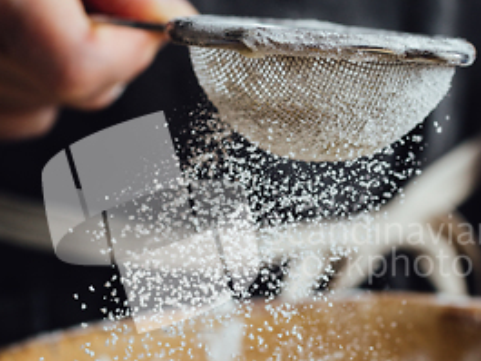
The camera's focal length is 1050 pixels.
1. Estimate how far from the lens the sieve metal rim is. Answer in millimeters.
342
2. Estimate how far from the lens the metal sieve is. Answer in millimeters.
360
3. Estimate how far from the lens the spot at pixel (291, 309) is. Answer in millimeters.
401
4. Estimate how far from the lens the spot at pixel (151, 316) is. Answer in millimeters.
376
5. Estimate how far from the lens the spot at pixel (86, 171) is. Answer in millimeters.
374
